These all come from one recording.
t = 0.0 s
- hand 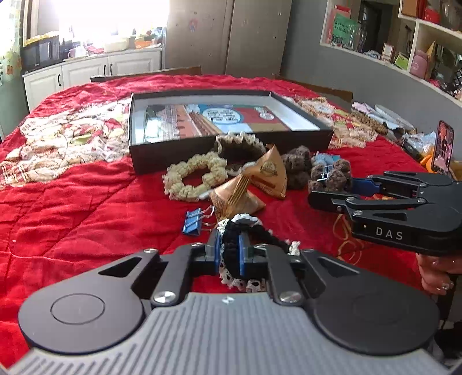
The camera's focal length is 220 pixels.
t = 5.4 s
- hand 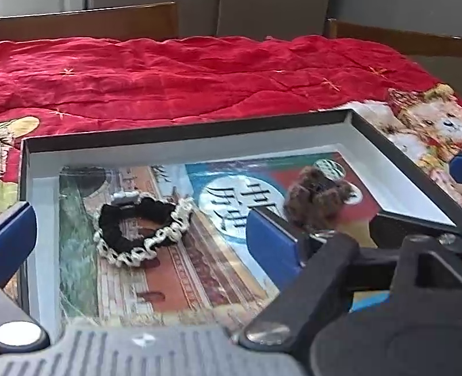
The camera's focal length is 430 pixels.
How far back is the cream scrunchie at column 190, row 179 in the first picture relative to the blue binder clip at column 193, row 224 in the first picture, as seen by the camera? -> ~5.2 cm
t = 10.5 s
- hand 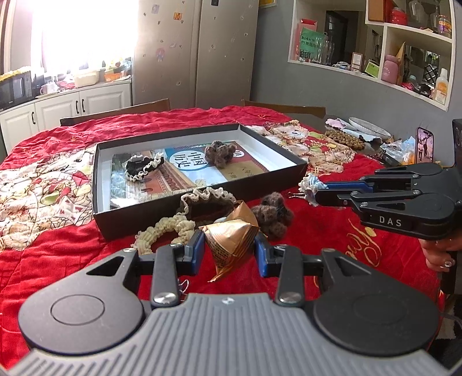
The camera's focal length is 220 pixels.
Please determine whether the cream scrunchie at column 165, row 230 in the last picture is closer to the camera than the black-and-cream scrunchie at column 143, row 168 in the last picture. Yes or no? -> yes
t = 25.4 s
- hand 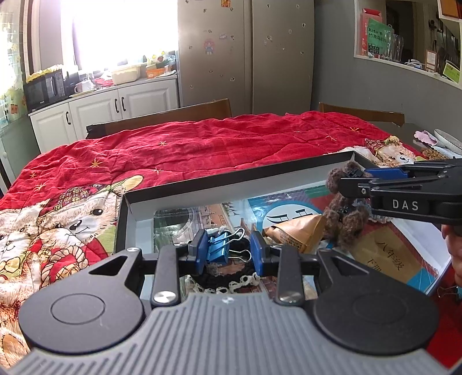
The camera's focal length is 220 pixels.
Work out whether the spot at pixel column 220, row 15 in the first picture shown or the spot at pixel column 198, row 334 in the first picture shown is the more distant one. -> the spot at pixel column 220, row 15 in the first picture shown
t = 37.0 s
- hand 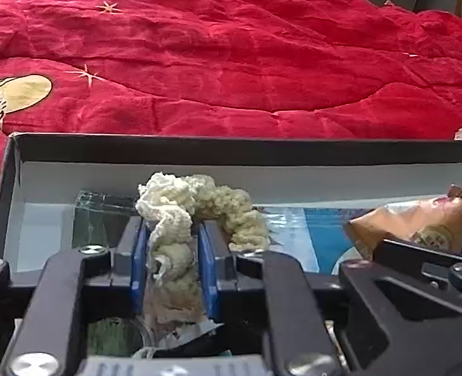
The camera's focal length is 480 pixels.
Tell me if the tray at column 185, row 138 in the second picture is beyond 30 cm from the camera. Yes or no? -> yes
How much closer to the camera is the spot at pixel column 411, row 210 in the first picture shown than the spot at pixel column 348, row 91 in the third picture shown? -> 83.5 cm
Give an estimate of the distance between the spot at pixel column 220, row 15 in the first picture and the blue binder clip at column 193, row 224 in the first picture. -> ~152.1 cm
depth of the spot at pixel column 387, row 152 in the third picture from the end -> ~57.0 cm
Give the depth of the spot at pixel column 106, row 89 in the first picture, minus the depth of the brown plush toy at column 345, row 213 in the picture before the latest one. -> 30.5 cm
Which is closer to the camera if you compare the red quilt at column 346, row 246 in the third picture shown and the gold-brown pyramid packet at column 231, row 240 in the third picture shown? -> the gold-brown pyramid packet
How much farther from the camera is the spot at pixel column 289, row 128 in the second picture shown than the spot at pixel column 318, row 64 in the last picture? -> 5.6 cm
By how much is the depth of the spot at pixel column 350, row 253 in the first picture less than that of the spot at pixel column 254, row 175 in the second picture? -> 18.6 cm
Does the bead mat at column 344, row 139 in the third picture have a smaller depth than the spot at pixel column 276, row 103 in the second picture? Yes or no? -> no
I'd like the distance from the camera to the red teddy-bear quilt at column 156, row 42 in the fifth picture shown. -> ~32.2 cm
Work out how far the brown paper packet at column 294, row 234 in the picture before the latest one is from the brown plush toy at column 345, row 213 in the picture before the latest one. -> ~6.7 cm
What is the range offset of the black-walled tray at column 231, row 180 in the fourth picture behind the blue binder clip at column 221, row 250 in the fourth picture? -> ~10.3 cm
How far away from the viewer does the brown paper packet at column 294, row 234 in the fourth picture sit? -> ~15.5 cm
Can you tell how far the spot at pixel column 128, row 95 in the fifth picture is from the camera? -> ~27.5 cm
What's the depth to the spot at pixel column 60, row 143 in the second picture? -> ~32.1 cm
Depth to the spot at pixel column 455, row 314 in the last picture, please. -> ~7.8 cm
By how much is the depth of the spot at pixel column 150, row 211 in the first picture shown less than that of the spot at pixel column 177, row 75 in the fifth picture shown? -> 10.0 cm
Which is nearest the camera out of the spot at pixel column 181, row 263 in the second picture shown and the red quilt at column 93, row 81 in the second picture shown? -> the spot at pixel column 181, row 263 in the second picture shown
